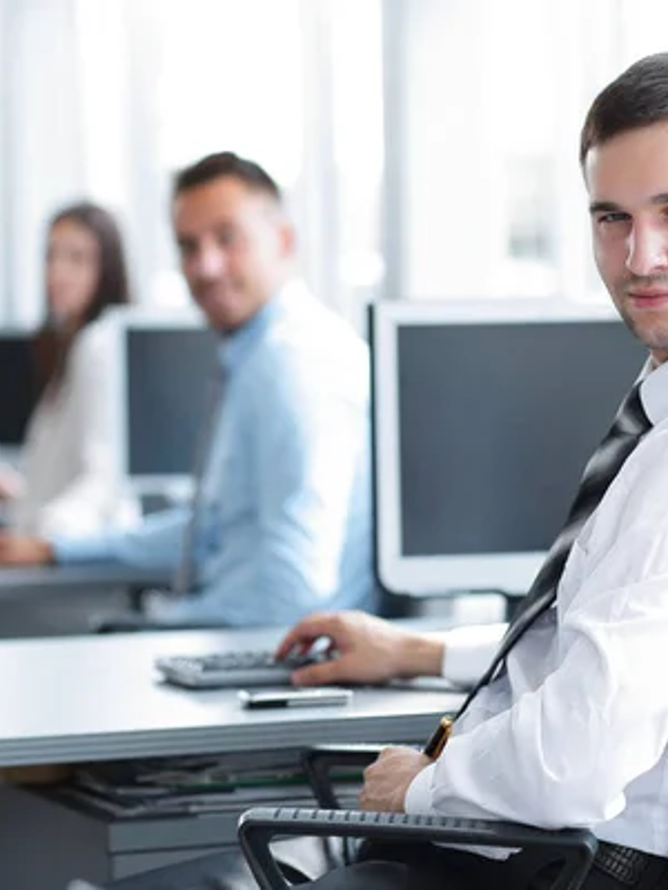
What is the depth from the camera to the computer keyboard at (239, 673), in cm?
273.2
